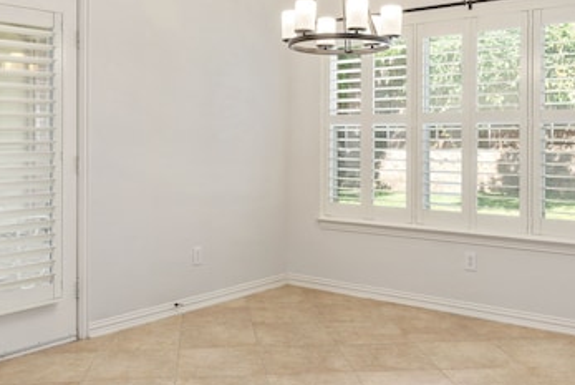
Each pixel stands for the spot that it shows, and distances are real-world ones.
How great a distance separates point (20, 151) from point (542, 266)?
3379mm

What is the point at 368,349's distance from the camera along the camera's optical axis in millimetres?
4040

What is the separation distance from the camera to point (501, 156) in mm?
4544

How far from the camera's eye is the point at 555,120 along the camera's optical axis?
14.1ft

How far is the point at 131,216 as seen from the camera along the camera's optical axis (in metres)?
4.37

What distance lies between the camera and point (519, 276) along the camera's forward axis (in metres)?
4.54

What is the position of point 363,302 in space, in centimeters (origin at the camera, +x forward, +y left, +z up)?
(510, -58, -83)

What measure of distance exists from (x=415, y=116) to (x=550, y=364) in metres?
1.93

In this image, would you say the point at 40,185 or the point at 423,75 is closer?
the point at 40,185

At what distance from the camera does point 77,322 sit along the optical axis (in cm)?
408

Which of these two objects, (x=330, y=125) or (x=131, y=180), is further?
(x=330, y=125)

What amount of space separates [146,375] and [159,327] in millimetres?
874

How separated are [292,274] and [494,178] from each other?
196 centimetres

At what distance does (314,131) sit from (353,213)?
76 centimetres

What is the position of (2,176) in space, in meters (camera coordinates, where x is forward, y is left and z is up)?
(3.58, 1.58, 0.09)

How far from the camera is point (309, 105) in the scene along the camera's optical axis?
18.0ft

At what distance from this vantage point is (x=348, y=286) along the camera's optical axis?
5.36 meters

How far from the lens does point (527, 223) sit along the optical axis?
448 cm

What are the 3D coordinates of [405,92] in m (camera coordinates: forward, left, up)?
(4.93, -0.89, 0.76)

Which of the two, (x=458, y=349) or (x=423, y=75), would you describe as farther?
(x=423, y=75)

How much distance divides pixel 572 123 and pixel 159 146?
274cm
